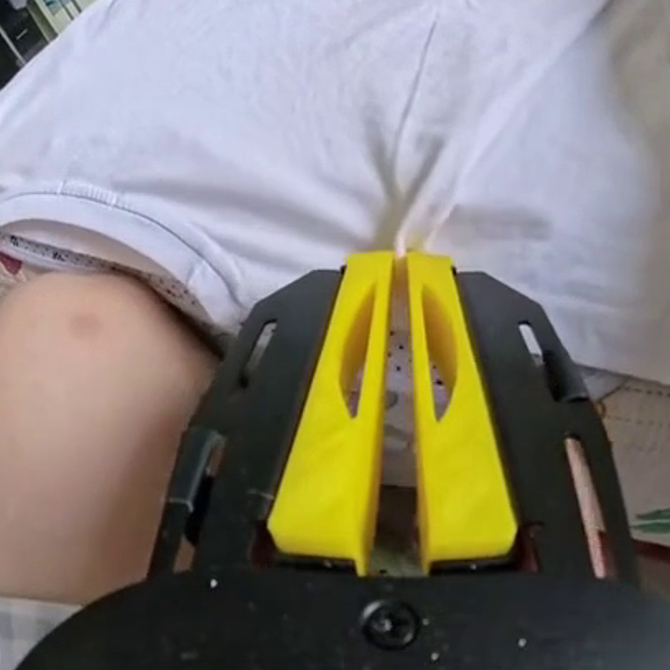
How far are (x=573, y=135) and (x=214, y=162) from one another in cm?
17.3

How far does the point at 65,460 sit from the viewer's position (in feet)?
0.591

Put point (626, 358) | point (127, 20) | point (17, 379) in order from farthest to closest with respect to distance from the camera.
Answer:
point (127, 20) > point (17, 379) > point (626, 358)

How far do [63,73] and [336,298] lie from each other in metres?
0.373

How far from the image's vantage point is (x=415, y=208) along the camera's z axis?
174mm

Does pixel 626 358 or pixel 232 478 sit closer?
pixel 232 478

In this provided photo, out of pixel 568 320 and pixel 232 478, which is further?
pixel 568 320

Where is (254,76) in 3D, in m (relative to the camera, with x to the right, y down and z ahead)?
(-0.051, -0.148, 0.242)

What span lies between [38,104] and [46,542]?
317 millimetres

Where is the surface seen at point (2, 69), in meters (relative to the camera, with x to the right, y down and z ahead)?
(-1.595, -1.133, 1.616)

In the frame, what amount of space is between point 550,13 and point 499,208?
0.457 feet

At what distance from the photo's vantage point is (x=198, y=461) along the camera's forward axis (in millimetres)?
76

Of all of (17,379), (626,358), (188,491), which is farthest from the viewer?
(17,379)

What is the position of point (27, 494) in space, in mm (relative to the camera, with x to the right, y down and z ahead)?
(-133, 72, 173)

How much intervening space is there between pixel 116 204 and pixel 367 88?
0.144 m

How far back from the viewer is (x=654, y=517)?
21.5 centimetres

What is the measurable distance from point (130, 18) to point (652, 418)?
476 millimetres

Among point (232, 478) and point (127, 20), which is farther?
point (127, 20)

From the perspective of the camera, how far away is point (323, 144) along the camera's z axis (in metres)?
0.204

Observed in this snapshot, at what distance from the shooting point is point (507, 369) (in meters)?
0.083

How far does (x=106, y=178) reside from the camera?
23.8 cm

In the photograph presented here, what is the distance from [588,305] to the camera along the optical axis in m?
0.158

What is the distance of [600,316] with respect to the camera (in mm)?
156
